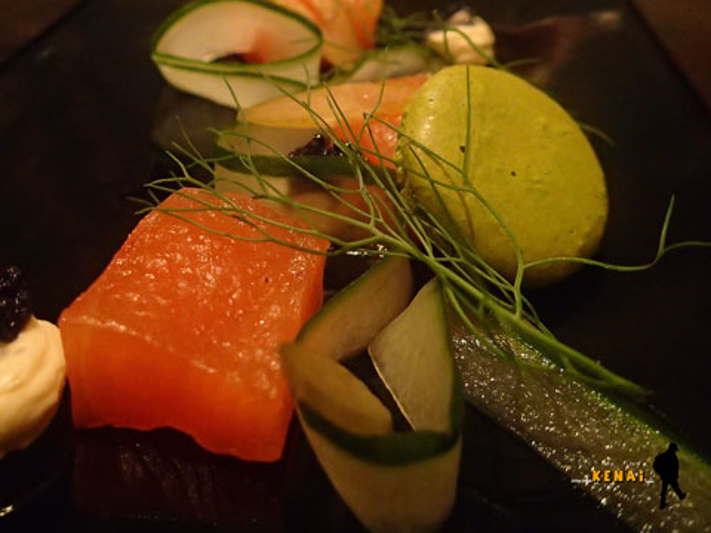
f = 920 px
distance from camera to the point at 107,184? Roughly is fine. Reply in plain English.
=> In camera coordinates, the point at 107,184 has a depth of 17 centimeters.
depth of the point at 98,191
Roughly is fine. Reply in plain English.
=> The point at 98,191 appears at a camera distance of 17 centimeters.
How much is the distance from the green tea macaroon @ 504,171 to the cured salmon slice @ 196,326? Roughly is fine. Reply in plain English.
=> The 3D distance between the green tea macaroon @ 504,171 and the cured salmon slice @ 196,326 comes to 6 centimeters.
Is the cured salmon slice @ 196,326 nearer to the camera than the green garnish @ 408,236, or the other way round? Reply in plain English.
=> Of the two, the green garnish @ 408,236 and the cured salmon slice @ 196,326, the one nearest the camera is the cured salmon slice.
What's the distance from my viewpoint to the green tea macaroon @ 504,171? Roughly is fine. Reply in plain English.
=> The camera is separated from the green tea macaroon @ 504,171 by 15 centimeters.
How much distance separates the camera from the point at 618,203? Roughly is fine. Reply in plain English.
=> Along the camera's viewing axis, the point at 618,203 is 17 centimeters out.
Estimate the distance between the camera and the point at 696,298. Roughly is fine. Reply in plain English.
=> The distance between the lens and the point at 696,298 is 15 centimeters.
